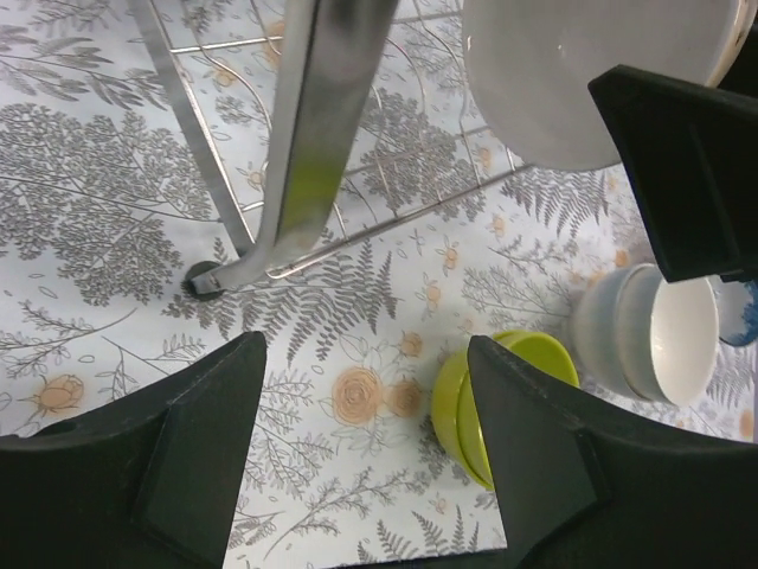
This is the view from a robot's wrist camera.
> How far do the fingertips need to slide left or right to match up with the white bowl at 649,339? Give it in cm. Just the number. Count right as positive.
21.0
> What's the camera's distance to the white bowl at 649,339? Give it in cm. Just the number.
34.4
